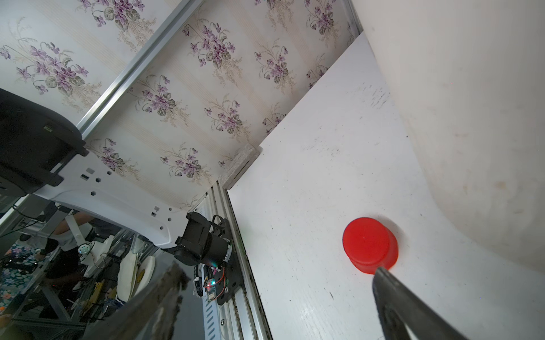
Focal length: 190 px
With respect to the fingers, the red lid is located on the right.
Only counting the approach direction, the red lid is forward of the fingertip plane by 13.3 centimeters.
